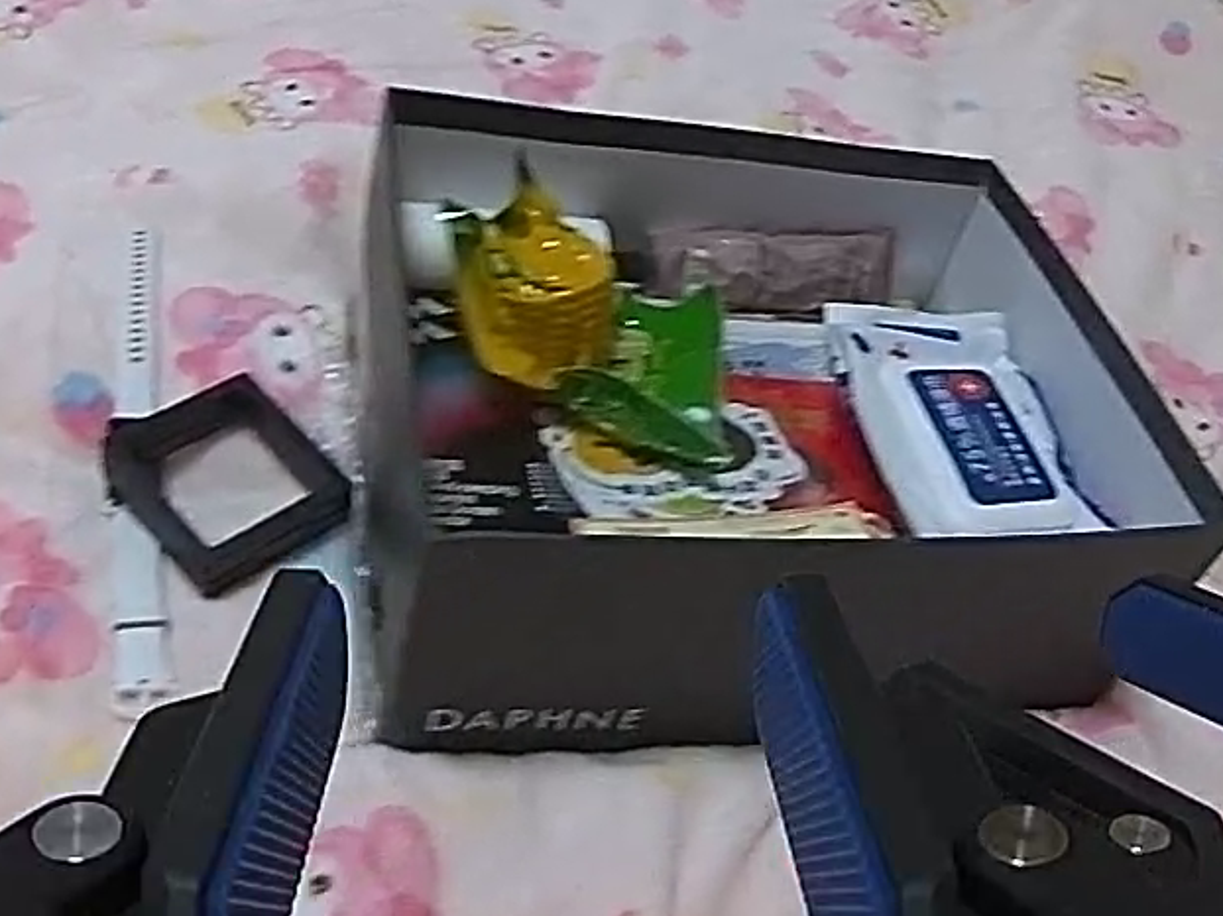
Q1. If the image were mirrored left-to-right, which side would the yellow packet at (x=533, y=295) be on relative to the wipes pack, left or right?
A1. Right

Q2. Which way should the wrist camera pan, left or right, to bring the wipes pack to the middle of the image?
A2. Right

Q3. Suppose you tipped the photo onto its side so its top edge faced right. Which of the yellow packet at (x=533, y=295) or the wipes pack would sit nearer the left edge?
A3. The wipes pack

